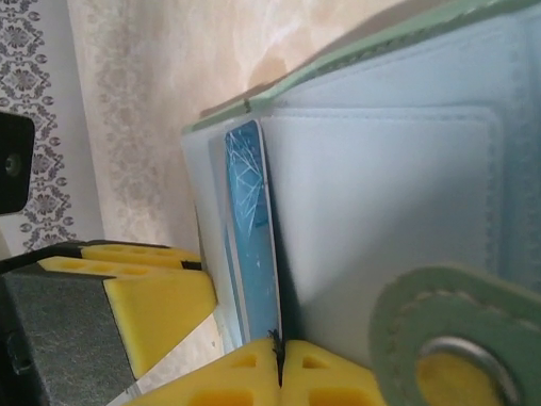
The spot at (293,191) vs the spot at (454,184): how much deeper into the scene is the first?
4 centimetres
closer one? the spot at (329,359) / the spot at (233,38)
the spot at (329,359)
Is it more than 120 centimetres from the camera to the spot at (89,185)? Write 1 for yes and 0 for no.
0
How far is the spot at (293,191) away from the spot at (233,38)?
7 centimetres
Along the viewing direction, how far away is the spot at (178,97)?
20 centimetres
How far from the camera would you say the spot at (437,253) is?
6 centimetres
The spot at (454,184) and the spot at (437,253): distance?
1 centimetre
